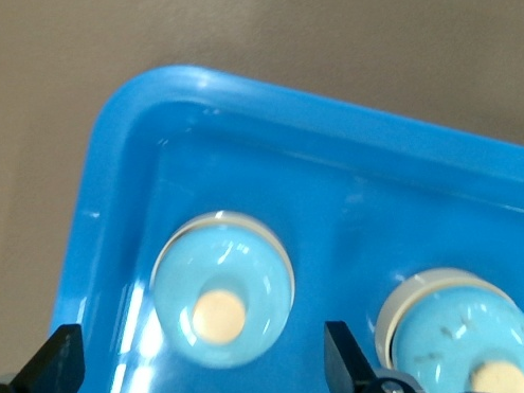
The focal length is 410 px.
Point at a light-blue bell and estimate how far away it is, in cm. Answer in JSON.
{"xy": [222, 290], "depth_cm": 15.3}
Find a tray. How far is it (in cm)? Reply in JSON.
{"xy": [206, 88], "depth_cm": 15.5}
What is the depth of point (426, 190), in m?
0.19
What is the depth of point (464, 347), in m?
0.16
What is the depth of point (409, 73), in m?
0.19
